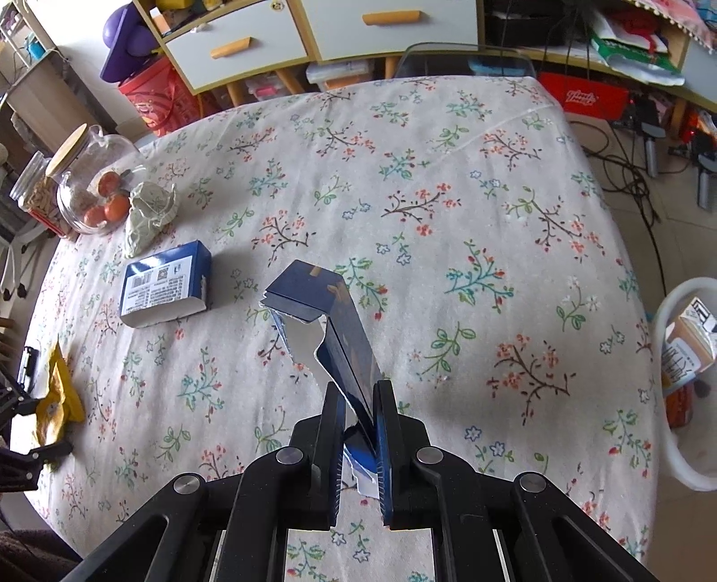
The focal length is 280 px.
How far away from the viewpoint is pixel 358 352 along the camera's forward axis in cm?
10.5

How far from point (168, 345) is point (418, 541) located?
9.09 inches

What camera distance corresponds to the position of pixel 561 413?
140 mm

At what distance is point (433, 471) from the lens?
0.067 meters

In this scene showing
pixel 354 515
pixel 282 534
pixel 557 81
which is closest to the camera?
pixel 282 534

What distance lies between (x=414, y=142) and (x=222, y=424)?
0.266 metres

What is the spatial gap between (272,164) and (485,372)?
0.812ft

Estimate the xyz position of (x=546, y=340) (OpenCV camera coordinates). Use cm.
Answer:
(11.6, 2.6, 15.8)

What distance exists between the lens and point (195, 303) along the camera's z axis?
0.206 metres

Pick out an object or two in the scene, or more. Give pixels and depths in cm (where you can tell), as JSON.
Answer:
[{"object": "crumpled white paper", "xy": [148, 211], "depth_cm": 24.5}, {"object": "white bin", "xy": [686, 381]}, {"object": "torn blue box", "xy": [323, 314], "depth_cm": 8.9}]

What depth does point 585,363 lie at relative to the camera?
0.146 meters

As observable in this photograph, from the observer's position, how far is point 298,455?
0.239 feet

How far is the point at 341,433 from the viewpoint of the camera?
0.284 ft

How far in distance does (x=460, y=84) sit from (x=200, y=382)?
0.367 m

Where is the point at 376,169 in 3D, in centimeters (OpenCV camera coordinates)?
(1.7, -10.4, 23.3)

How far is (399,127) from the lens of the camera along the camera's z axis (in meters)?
0.243

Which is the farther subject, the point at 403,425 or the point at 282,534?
the point at 403,425
